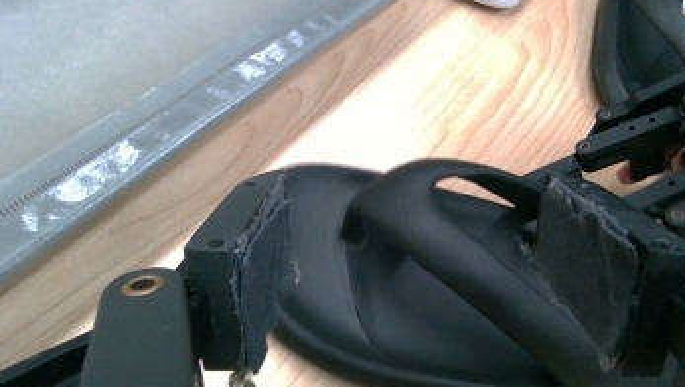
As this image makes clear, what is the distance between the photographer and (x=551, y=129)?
31.5 centimetres

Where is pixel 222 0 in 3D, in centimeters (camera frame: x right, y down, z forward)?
(-8.4, -13.6, 30.7)

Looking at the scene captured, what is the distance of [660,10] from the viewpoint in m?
0.344

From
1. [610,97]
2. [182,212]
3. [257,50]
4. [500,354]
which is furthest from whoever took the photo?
[610,97]

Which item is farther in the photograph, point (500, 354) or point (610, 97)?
point (610, 97)

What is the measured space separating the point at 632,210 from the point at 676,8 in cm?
38.2

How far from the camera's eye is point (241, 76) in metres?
0.277

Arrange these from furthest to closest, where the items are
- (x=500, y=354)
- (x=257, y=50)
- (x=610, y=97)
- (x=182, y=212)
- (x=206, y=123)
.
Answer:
(x=610, y=97)
(x=257, y=50)
(x=206, y=123)
(x=182, y=212)
(x=500, y=354)

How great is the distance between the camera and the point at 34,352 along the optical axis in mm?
191

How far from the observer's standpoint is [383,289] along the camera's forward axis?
21.7cm

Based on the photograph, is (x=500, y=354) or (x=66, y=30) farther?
(x=66, y=30)

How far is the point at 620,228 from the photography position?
7.4 centimetres

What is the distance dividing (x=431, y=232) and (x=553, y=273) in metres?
0.098

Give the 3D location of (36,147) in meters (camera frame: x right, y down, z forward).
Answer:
(-0.158, -0.024, 0.232)

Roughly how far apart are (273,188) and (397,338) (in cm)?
13.8

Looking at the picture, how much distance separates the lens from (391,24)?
1.104 feet

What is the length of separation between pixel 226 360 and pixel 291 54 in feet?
0.821

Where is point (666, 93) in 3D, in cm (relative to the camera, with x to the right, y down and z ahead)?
(16.9, -5.2, 21.1)

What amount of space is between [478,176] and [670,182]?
0.087 meters

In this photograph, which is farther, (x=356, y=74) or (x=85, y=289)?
(x=356, y=74)

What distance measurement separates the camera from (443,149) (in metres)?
0.286

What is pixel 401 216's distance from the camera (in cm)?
20.1

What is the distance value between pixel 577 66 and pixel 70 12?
0.381 metres
